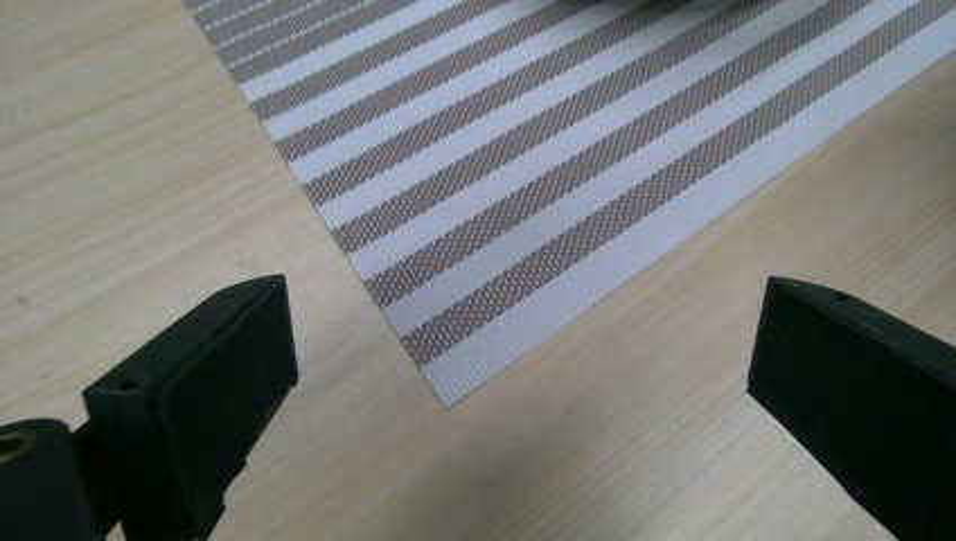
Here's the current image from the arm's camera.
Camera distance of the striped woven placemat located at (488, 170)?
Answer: 7 inches
